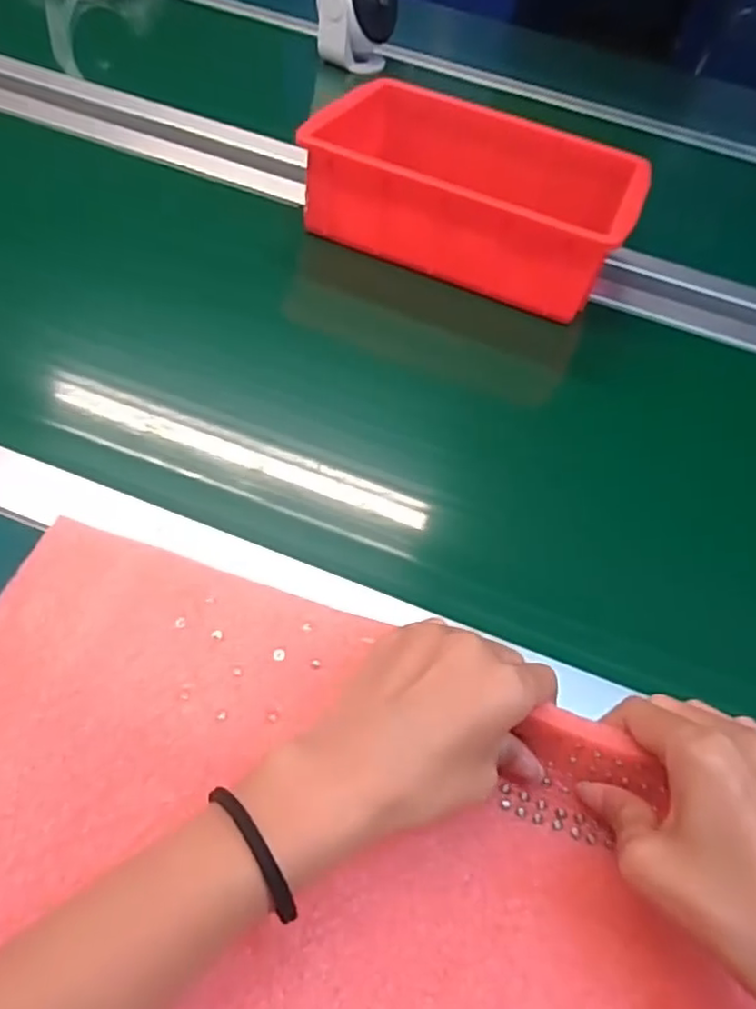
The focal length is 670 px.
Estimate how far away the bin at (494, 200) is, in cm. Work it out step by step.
Endpoints: (295, 133), (622, 243)
Physical span ≈ 34.1 cm
Span in the image = √((622 - 295)² + (243 - 133)²) = 345 px
Depth = focal length × physical span / span in the image = 670 × 34.1 / 345 = 66.2 cm
